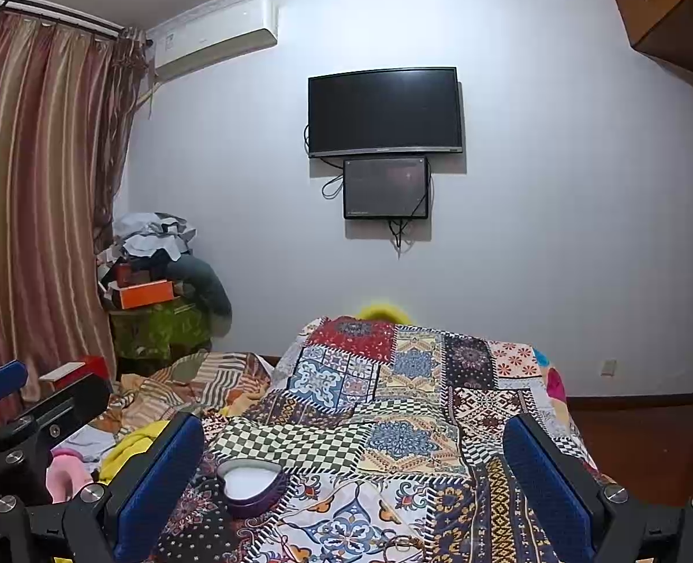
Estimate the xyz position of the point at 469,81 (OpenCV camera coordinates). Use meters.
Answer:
(0.587, -0.988, 1.465)

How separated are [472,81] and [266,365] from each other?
1.579 m

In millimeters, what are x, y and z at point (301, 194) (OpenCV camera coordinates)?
(-225, -444, 1768)

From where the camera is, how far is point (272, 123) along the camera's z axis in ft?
5.744

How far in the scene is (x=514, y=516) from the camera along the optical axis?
31.8 centimetres

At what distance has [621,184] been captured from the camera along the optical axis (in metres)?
1.333

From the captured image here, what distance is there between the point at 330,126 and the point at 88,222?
1449 mm

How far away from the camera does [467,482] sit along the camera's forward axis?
41.2cm

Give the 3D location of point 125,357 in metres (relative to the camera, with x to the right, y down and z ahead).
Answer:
(-1.224, 0.391, 1.669)

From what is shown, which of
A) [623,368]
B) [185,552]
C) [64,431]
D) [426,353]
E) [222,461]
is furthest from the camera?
[623,368]

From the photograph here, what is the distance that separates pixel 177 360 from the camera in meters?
1.370

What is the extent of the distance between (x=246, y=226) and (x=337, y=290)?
60.9cm

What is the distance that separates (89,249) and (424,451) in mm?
1999

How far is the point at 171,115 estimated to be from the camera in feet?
6.268

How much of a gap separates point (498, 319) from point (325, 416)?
1.171m

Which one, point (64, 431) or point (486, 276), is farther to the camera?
point (486, 276)

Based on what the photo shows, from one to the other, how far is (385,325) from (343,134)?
3.281ft

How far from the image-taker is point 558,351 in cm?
155.4

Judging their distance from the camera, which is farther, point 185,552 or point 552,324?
point 552,324

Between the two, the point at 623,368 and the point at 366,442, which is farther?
the point at 623,368

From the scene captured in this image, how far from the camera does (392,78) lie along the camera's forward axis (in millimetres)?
1505

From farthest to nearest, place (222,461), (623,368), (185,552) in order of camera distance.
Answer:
(623,368) > (222,461) > (185,552)

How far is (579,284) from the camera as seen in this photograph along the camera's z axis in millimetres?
1475
